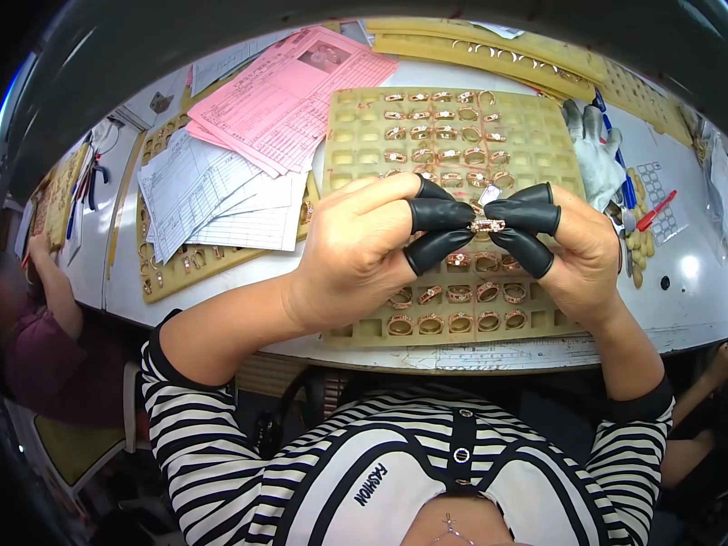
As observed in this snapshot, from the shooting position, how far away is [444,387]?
39.7 centimetres

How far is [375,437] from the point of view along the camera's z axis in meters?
0.202

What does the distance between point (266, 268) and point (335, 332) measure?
0.311ft

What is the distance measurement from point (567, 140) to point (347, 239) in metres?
0.262

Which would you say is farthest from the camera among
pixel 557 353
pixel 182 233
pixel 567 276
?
pixel 182 233

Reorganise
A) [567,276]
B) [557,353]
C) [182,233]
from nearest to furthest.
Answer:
1. [567,276]
2. [557,353]
3. [182,233]

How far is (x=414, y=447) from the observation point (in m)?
0.197

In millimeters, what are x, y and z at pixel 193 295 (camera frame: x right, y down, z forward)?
(-191, 25, 269)

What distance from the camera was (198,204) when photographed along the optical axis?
248mm

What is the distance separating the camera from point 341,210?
0.141 m

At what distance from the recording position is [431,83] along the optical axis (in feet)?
0.869

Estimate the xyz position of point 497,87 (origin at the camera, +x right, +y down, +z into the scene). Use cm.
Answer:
(15.2, -22.6, 25.3)

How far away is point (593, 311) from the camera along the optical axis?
137 millimetres

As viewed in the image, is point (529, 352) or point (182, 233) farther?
point (182, 233)

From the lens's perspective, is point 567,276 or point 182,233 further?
point 182,233

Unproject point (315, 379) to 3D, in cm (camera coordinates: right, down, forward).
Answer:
(-11.8, 25.0, 62.0)

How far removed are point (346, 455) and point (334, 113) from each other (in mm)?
311

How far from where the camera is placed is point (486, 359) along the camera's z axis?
0.227 m

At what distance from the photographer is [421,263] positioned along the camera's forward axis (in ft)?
0.503

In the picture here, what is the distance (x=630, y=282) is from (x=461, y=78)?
31.4cm

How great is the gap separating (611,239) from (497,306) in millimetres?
117

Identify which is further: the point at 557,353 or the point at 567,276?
the point at 557,353

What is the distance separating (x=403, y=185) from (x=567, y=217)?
0.304ft
